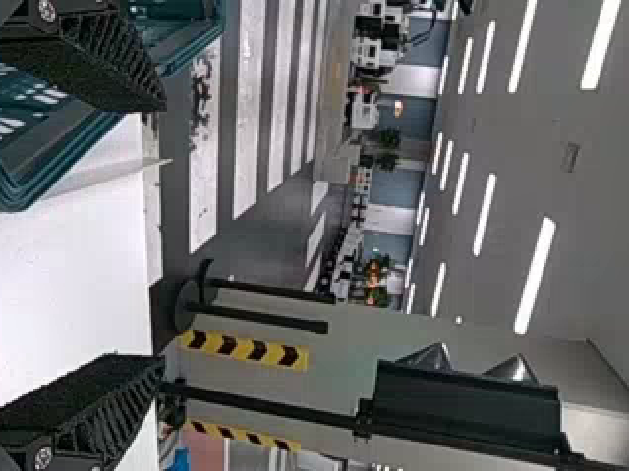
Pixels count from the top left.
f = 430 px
- estimated depth of the spot at pixel column 284, row 218 (m): 5.12
- the spot at pixel column 285, row 205 z-depth (m): 5.07
- farther from viewpoint the spot at pixel column 584, row 273 vs the spot at pixel column 6, row 226: spot at pixel column 584, row 273
- the spot at pixel column 268, row 303/the spot at pixel column 460, row 360 farther from lens: spot at pixel column 268, row 303
- line length the spot at pixel column 460, row 360 to the spot at pixel column 590, row 216 (m): 1.61
- the spot at pixel column 590, row 216 z-depth (m): 3.18
